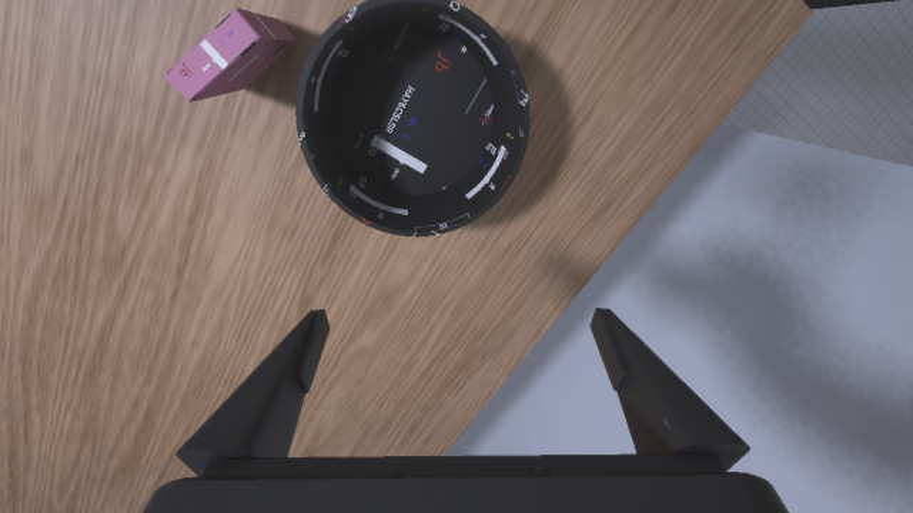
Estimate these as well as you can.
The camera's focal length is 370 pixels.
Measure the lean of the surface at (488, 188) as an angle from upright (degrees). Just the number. 4
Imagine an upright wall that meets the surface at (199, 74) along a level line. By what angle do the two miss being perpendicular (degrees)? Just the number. 0
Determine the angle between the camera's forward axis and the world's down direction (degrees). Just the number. 30
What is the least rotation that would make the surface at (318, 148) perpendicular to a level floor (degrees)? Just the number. 4
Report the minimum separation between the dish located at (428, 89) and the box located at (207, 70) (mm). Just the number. 19
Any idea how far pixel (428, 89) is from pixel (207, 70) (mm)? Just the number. 134
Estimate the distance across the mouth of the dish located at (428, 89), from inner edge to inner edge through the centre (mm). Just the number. 130
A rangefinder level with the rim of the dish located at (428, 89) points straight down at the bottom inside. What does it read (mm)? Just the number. 58
